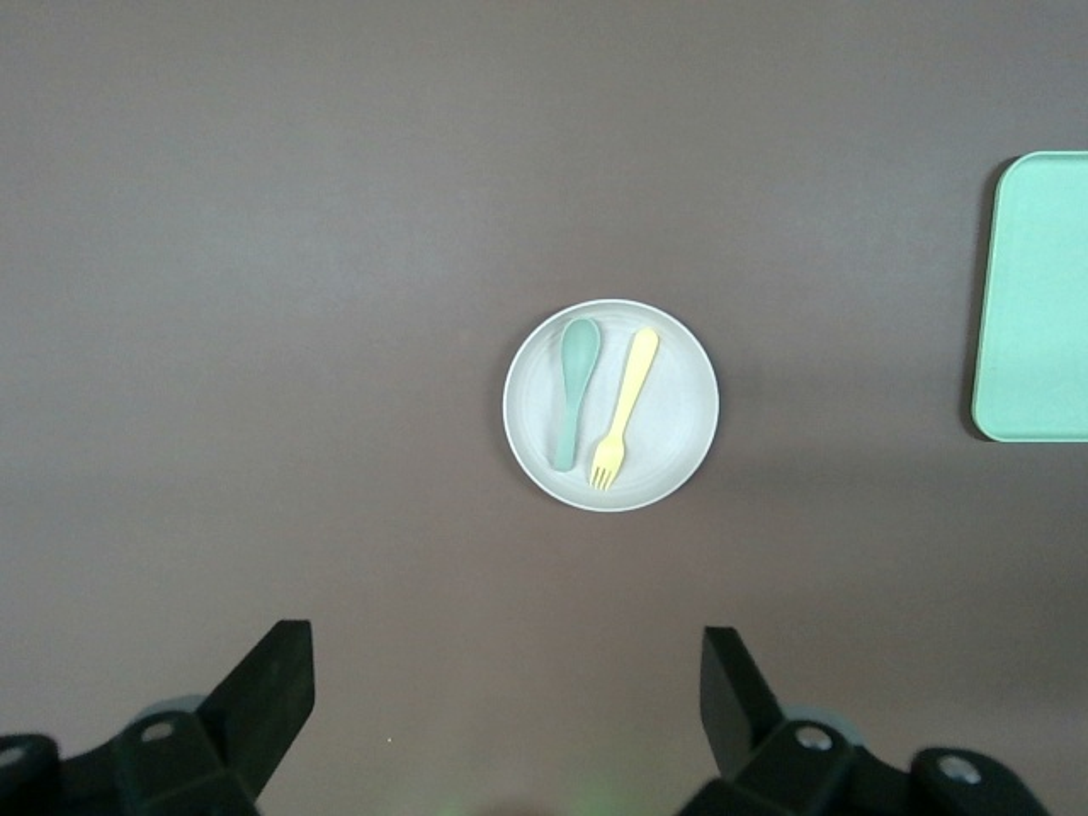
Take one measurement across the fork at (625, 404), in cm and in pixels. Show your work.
True span ≈ 15.9 cm
Opposite edges: (598, 488), (651, 329)
Apparent span = sqrt((651 - 598)^2 + (488 - 329)^2) = 168 px
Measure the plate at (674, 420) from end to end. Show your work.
True span ≈ 20.0 cm
Opposite edges: (504, 405), (718, 405)
Apparent span = 718 - 504 = 214 px
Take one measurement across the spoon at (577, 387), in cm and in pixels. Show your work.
True span ≈ 13.9 cm
Opposite edges: (573, 463), (582, 317)
Apparent span = sqrt((582 - 573)^2 + (463 - 317)^2) = 146 px
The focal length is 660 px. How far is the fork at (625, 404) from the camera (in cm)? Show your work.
Distance from the camera = focal length * true span / apparent span = 660 * 15.9 / 168 = 62.5 cm
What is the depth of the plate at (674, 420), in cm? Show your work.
Distance from the camera = focal length * true span / apparent span = 660 * 20.0 / 214 = 61.7 cm
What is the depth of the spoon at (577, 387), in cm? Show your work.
Distance from the camera = focal length * true span / apparent span = 660 * 13.9 / 146 = 62.8 cm
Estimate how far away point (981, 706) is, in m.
0.680
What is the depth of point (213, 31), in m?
0.578
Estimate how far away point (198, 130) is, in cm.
59.2
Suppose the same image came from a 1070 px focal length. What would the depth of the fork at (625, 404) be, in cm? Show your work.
Distance from the camera = focal length * true span / apparent span = 1070 * 15.9 / 168 = 101.3 cm
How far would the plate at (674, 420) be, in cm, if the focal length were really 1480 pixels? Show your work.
Distance from the camera = focal length * true span / apparent span = 1480 * 20.0 / 214 = 138.3 cm
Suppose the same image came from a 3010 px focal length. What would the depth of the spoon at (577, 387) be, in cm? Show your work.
Distance from the camera = focal length * true span / apparent span = 3010 * 13.9 / 146 = 286.6 cm
